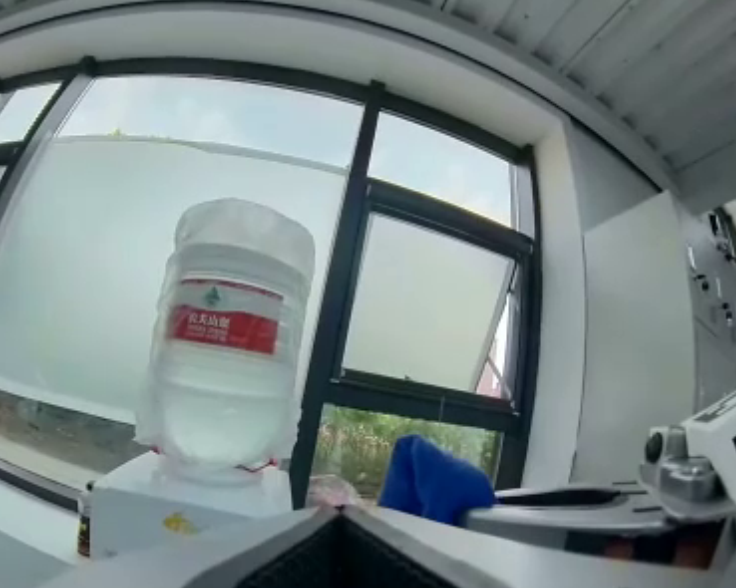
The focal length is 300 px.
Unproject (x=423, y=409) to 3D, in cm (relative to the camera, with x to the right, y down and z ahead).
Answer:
(21.8, 43.1, 107.5)

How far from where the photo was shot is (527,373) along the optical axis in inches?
48.93

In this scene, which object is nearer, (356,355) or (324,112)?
(356,355)

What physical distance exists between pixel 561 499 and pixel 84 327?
1482 mm

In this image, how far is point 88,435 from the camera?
875 millimetres

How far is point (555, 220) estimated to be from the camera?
1400 mm

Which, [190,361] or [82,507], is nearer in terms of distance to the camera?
[190,361]

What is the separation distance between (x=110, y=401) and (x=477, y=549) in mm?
1341

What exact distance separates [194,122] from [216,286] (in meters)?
1.354

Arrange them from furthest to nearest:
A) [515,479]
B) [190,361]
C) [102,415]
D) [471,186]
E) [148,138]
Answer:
[471,186]
[148,138]
[515,479]
[102,415]
[190,361]

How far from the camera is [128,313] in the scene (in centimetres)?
98.8

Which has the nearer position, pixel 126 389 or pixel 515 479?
pixel 126 389

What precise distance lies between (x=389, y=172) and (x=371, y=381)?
99.3cm

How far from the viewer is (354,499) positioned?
1137 millimetres

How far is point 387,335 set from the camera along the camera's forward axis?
1331 mm

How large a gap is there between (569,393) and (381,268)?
3.090 feet

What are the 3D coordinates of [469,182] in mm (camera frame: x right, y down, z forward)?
(547, -615, 1622)

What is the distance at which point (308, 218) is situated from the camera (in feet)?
4.181

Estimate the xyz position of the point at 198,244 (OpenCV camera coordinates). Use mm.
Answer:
(-268, -89, 449)

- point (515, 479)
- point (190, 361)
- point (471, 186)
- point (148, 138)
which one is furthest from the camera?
point (471, 186)

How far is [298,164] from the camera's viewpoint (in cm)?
133.8

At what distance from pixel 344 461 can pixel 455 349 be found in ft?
2.468

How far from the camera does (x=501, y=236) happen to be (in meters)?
1.448
